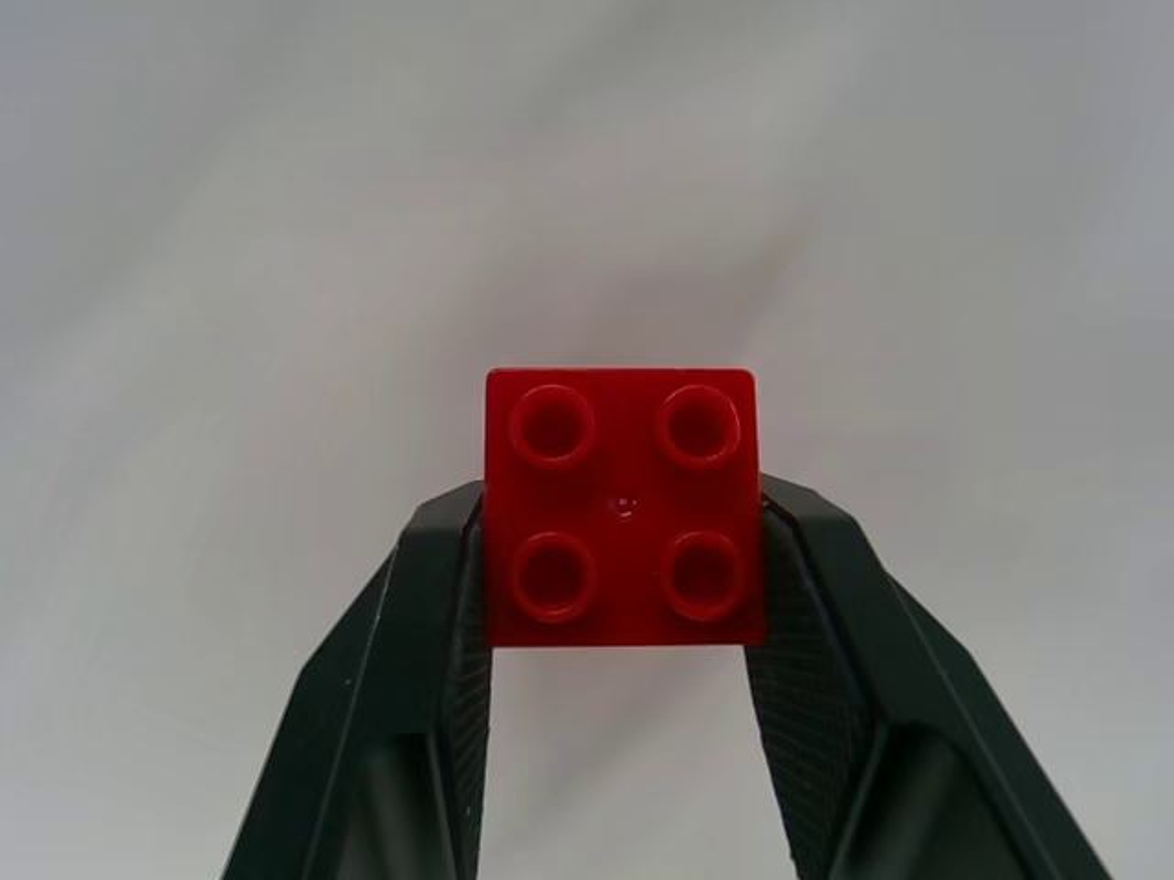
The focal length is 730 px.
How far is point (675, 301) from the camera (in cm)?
12.6
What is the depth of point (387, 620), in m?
0.066
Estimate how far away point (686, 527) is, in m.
0.081
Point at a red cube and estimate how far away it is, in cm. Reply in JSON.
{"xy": [620, 514], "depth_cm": 8.1}
